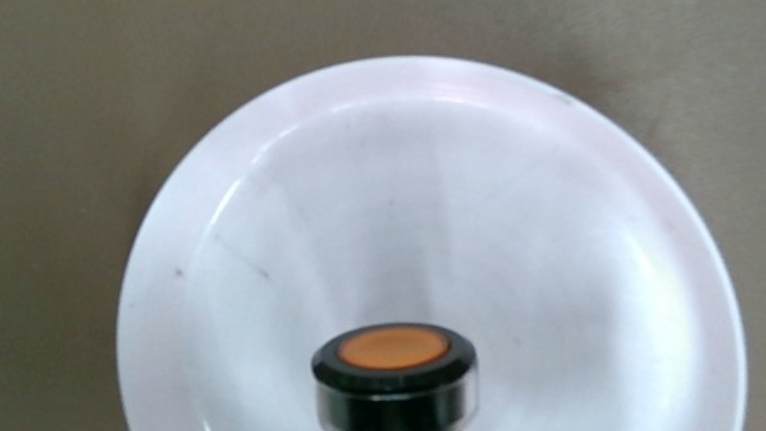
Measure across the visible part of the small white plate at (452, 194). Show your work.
Actual span ≈ 18.1 cm
Edges: (123, 286), (737, 309)
Span in the image = √((737 − 123)² + (309 − 286)²) = 614 px
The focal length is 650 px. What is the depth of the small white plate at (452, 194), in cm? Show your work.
Distance from the camera = focal length × actual span ÷ span in the image = 650 × 18.1 ÷ 614 = 19.2 cm
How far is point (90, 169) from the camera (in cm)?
21.5
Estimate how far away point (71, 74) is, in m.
0.211
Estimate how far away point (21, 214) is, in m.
0.222
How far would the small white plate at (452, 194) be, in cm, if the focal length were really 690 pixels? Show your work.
Distance from the camera = focal length × actual span ÷ span in the image = 690 × 18.1 ÷ 614 = 20.3 cm
